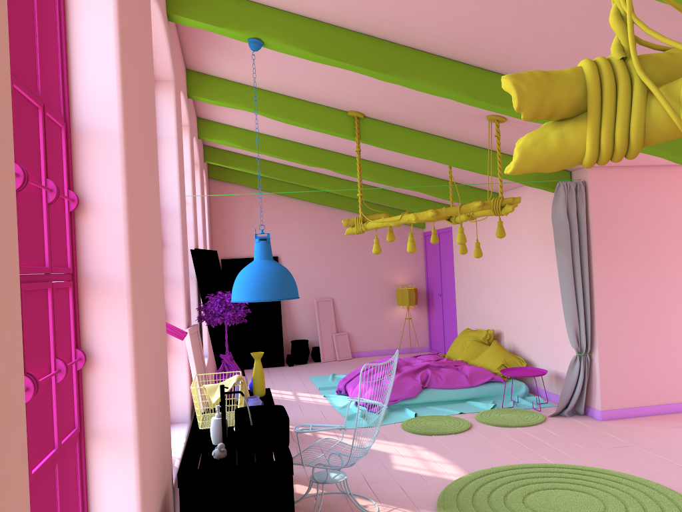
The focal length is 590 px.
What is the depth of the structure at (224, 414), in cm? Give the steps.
Opposite edges: (224, 386), (222, 441)
Actual span ≈ 35.0 cm
Span in pixels = sqrt((224 - 222)^2 + (441 - 386)^2) = 55 px
Depth = focal length * actual span / span in pixels = 590 * 35.0 / 55 = 375.5 cm
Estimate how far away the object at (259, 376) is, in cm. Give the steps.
Opposite edges: (257, 351), (259, 396)
Actual span ≈ 39.7 cm
Span in pixels = sqrt((259 - 257)^2 + (396 - 351)^2) = 45 px
Depth = focal length * actual span / span in pixels = 590 * 39.7 / 45 = 520.5 cm
